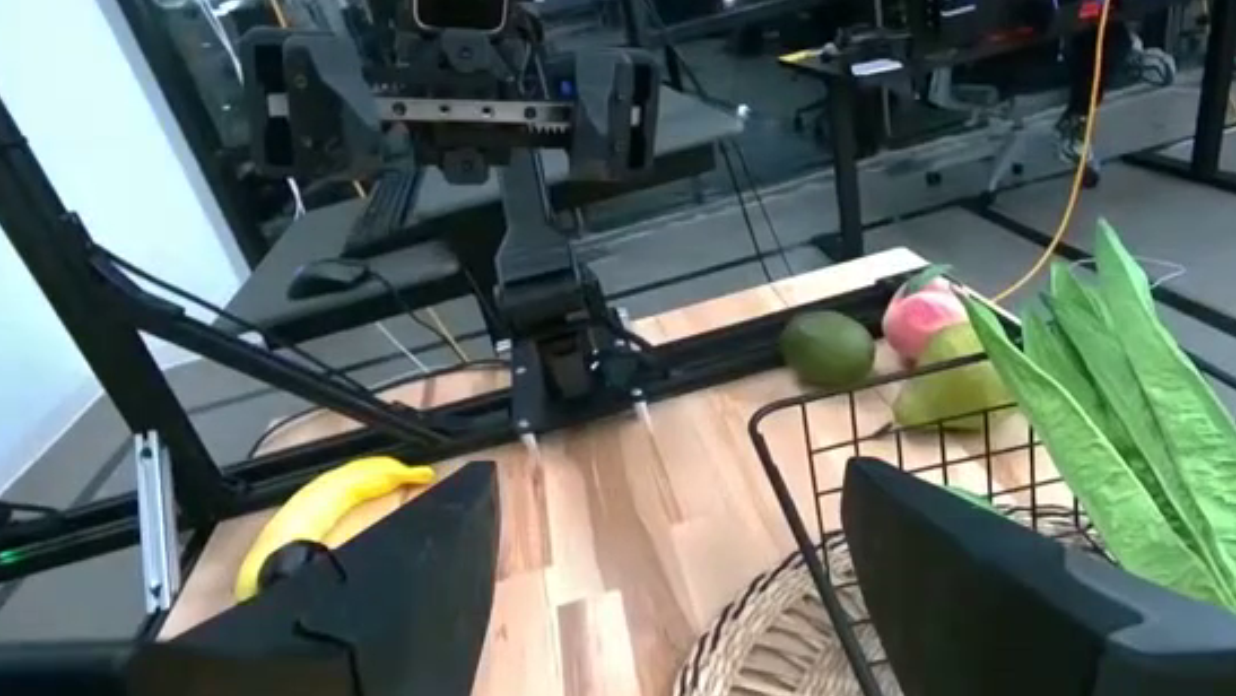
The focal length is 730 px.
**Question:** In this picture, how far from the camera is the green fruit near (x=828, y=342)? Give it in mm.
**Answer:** 614 mm

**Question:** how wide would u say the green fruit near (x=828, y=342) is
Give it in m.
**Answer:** 0.077 m

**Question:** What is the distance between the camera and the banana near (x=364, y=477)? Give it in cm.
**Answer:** 63.2 cm

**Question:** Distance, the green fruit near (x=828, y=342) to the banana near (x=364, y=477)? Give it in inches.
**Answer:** 16.3 in

